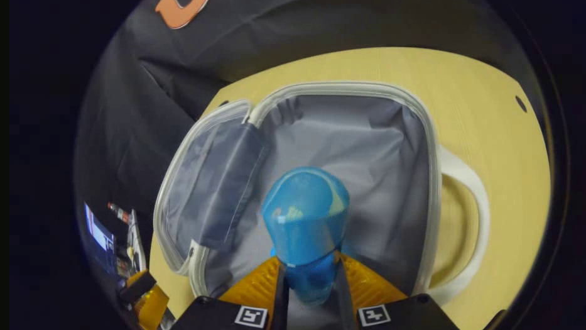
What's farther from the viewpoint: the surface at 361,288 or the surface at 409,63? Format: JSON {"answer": "surface at 409,63"}
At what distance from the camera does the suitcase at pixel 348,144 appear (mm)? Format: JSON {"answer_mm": 265}
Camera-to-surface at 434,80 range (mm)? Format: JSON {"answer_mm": 306}
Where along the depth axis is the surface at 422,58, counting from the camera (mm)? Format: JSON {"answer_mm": 350}
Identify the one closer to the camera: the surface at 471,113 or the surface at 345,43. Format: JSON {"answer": "surface at 471,113"}
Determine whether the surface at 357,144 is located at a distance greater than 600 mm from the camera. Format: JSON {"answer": false}
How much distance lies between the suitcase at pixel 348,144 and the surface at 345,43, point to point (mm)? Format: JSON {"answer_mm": 444}
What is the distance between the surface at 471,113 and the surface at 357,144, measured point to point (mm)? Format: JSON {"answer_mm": 225}
